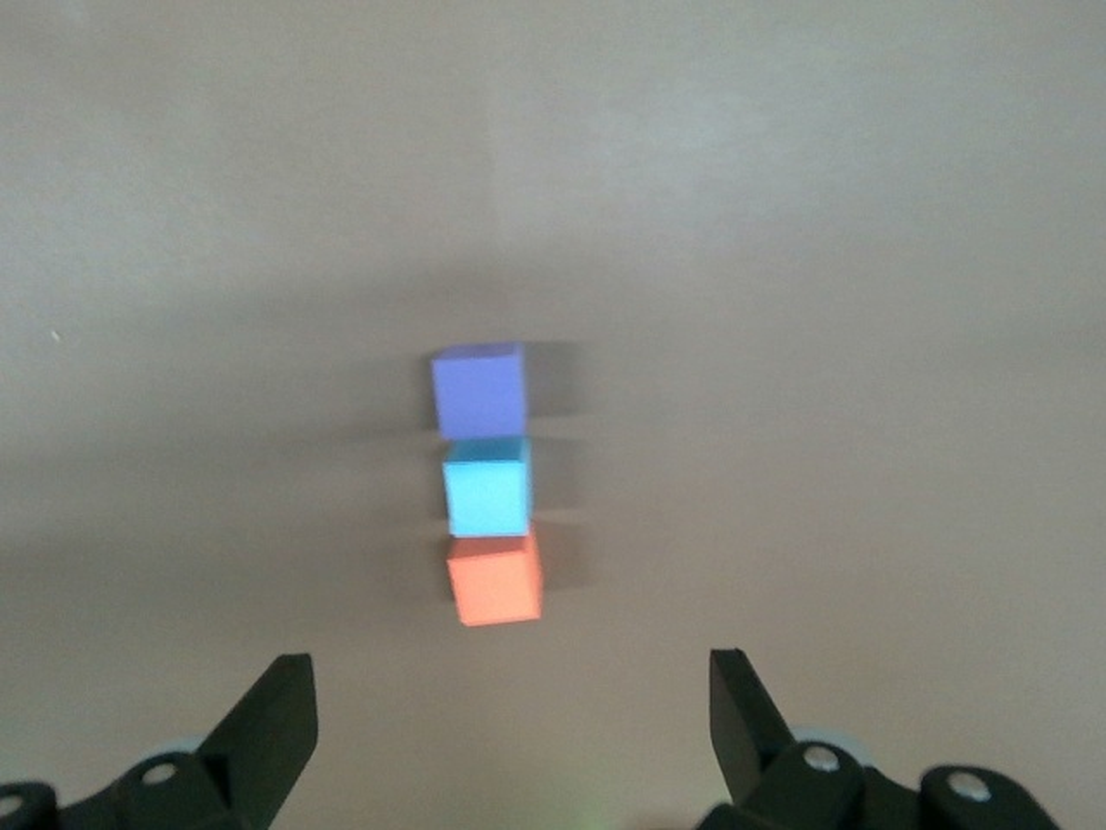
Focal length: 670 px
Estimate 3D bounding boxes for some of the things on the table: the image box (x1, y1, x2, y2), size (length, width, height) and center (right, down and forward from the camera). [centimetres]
1. light blue cube: [444, 437, 532, 536]; [7.1, 6.4, 5.8]; [-4.9, 5.2, 54.5] cm
2. orange cube: [448, 527, 543, 626]; [6.9, 6.7, 6.3]; [-4.4, 12.7, 56.6] cm

